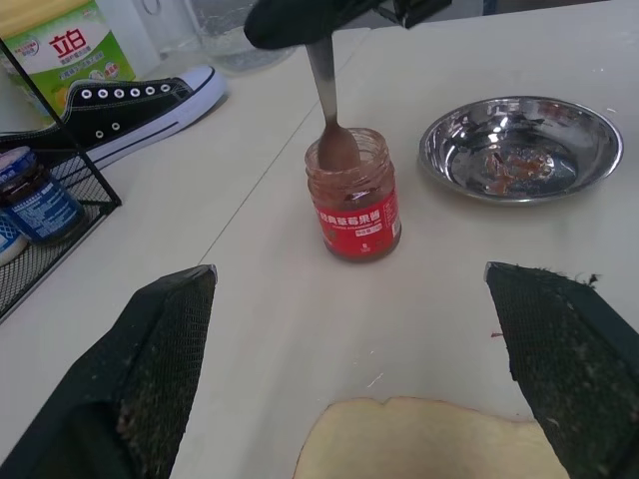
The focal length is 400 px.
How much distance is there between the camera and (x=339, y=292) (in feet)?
0.883

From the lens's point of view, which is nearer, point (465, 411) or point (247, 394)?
point (465, 411)

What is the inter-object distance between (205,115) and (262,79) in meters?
0.104

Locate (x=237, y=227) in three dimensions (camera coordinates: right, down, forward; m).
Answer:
(-0.070, -0.013, 0.343)

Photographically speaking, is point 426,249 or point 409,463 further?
point 426,249

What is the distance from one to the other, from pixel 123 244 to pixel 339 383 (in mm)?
250

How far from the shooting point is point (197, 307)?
0.088 meters

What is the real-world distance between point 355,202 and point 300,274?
0.248ft

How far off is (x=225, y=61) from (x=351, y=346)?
1.682 ft

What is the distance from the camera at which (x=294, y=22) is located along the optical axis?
0.171 metres

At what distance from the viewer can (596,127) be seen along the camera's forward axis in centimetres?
29.3

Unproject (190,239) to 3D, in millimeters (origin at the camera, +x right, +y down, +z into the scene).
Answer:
(-112, -3, 347)

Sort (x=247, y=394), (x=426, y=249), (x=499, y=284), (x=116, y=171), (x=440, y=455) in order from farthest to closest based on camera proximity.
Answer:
(x=116, y=171) > (x=426, y=249) > (x=247, y=394) > (x=440, y=455) > (x=499, y=284)

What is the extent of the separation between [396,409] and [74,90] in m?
0.492

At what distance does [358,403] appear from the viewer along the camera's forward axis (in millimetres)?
204

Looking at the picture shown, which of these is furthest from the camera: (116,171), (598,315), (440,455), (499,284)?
(116,171)

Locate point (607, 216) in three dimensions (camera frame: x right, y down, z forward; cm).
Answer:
(19.5, -1.8, 26.2)

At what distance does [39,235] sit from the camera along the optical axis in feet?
1.209

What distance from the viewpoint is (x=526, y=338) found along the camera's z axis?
0.271ft

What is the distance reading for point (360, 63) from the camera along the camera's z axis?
52.9cm

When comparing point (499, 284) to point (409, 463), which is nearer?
point (499, 284)

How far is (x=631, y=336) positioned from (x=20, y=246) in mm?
469

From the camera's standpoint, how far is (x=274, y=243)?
0.317 m
